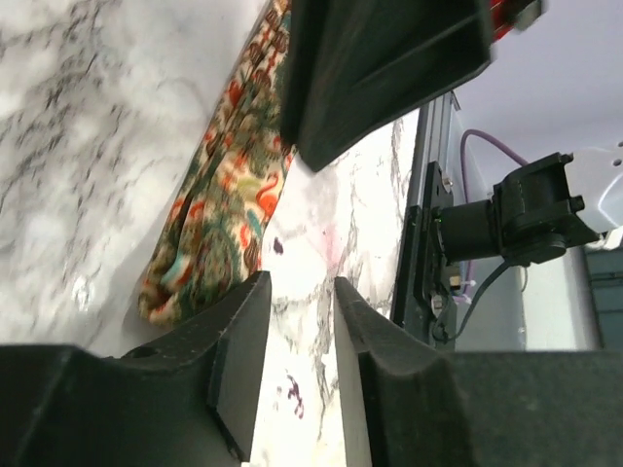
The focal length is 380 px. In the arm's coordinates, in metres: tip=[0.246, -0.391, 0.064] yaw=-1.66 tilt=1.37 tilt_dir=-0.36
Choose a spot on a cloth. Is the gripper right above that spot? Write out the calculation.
Cloth: at (208, 247)
Where the gripper would land: (219, 300)
Offset right in the image ≈ -0.025 m
Offset up in the image ≈ 0.014 m
Image right, in the arm's axes = (cos(yaw), sin(yaw)) = (cos(-1.66), sin(-1.66)) = (-0.089, -0.996)
Image up, in the arm's axes = (-sin(yaw), cos(yaw)) = (0.996, -0.089)
Move = offset right × image right + offset up × image up = -0.025 × (-0.089, -0.996) + 0.014 × (0.996, -0.089) = (0.016, 0.024) m
Target = tip + move = (0.246, -0.391) + (0.016, 0.024) = (0.262, -0.367) m
Length of the move = √(0.016² + 0.024²) = 0.029 m
Lined up (within 0.02 m)? 0.029 ≥ 0.02, so no
